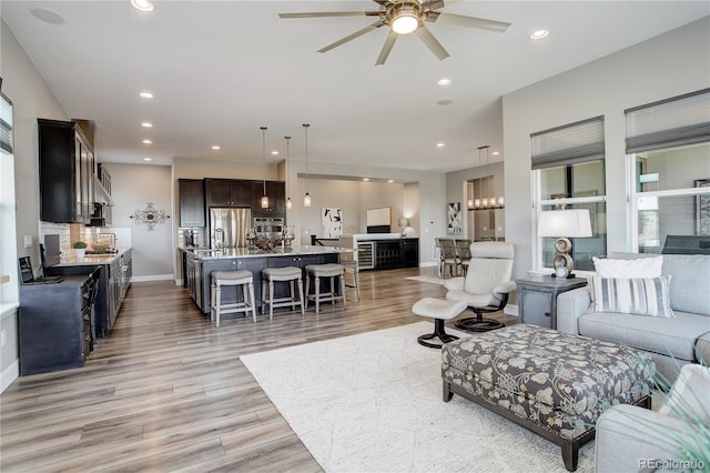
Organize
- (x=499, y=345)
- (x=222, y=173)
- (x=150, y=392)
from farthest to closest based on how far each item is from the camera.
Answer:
(x=222, y=173)
(x=150, y=392)
(x=499, y=345)

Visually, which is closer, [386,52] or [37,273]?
[386,52]

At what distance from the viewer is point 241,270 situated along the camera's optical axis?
209 inches

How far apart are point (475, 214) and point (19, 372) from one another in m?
11.8

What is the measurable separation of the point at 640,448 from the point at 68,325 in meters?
3.99

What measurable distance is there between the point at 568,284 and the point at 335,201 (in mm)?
10683

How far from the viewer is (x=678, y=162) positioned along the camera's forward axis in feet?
11.5

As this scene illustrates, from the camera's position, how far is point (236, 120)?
5.78 m

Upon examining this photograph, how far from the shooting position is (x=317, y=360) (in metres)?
3.43

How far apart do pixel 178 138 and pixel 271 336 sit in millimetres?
4434

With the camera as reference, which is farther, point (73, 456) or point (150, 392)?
point (150, 392)

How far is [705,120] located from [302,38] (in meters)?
3.58

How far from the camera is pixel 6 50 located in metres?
3.07

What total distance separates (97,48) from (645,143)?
5.23m

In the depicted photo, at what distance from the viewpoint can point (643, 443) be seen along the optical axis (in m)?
1.09

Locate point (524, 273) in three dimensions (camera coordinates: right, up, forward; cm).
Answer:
(215, -47, 478)

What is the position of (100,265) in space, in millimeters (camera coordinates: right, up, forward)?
(-2850, -329, 4211)

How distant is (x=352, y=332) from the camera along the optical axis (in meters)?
4.35

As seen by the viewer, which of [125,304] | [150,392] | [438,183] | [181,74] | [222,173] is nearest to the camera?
[150,392]

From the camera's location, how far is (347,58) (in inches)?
149

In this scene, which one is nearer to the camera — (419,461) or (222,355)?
(419,461)

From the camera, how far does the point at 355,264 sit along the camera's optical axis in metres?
6.33

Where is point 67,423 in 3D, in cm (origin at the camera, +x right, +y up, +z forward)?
(-181, -117, 236)
